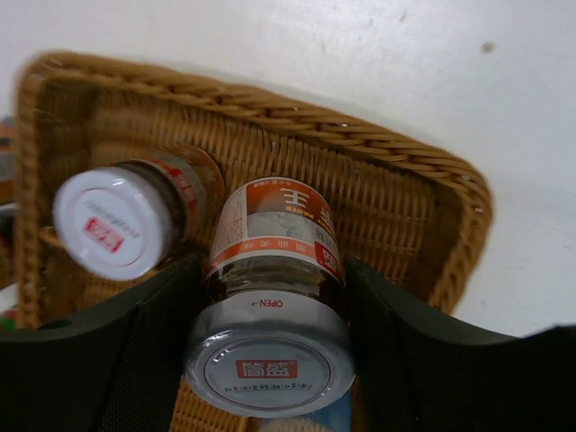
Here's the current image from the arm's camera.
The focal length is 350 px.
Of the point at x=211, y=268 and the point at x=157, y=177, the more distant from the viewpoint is the point at x=157, y=177.
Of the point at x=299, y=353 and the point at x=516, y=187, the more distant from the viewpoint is the point at x=516, y=187.
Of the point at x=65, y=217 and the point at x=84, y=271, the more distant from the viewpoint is the point at x=84, y=271.
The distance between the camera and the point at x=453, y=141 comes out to 9.3 inches.
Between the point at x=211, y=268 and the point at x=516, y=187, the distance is 8.6 inches.
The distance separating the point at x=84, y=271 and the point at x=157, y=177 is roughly 6.9 inches.
